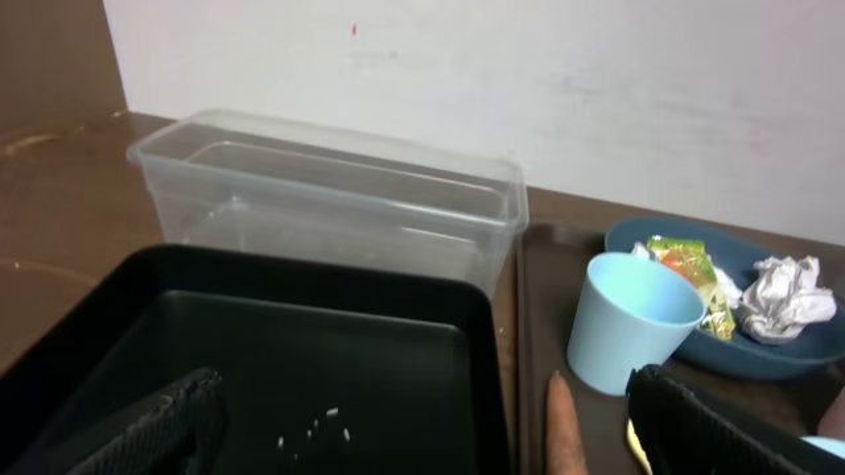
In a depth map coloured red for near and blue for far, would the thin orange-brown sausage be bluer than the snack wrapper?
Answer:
No
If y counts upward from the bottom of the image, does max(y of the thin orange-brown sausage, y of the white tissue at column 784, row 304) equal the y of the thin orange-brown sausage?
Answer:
No
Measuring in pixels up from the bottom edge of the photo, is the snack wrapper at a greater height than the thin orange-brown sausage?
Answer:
Yes
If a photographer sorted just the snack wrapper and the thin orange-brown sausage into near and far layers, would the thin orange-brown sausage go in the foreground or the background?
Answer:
The foreground
